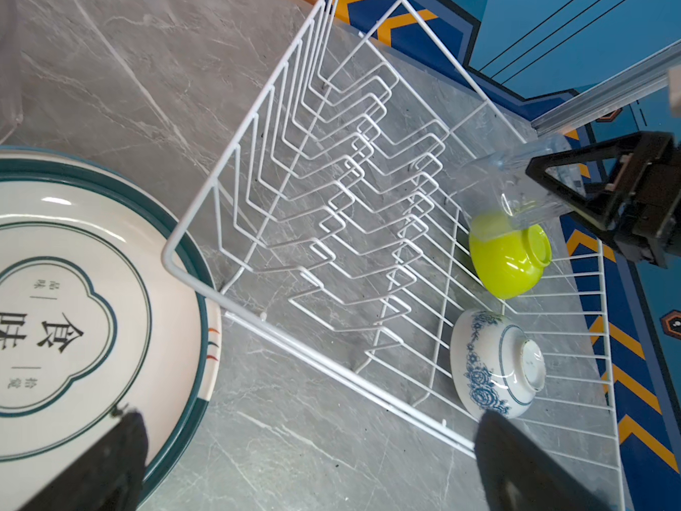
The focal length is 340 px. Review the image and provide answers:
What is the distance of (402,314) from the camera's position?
382 millimetres

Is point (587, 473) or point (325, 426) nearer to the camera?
point (325, 426)

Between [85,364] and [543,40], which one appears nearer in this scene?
[85,364]

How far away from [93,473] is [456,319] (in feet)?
1.41

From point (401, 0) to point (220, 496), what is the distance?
42.9 cm

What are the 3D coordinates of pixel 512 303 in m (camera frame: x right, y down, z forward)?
(0.256, 0.065, 0.538)

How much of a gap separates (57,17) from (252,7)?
0.19m

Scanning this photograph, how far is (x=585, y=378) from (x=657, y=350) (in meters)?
0.15

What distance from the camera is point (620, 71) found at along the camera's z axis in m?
0.67

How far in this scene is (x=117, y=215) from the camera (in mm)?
204

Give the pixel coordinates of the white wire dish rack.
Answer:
[256, 113]

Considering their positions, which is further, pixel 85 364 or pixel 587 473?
pixel 587 473

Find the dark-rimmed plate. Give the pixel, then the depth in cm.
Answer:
(14, 318), 17.4 cm

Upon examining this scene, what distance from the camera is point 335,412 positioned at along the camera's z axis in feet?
1.04

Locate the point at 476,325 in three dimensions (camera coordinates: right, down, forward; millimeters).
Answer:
(147, 70, 387)

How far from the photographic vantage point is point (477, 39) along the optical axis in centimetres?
55.1

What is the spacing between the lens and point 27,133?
0.713 ft

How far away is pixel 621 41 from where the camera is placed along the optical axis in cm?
59.9

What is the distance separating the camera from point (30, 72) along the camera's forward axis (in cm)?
22.5
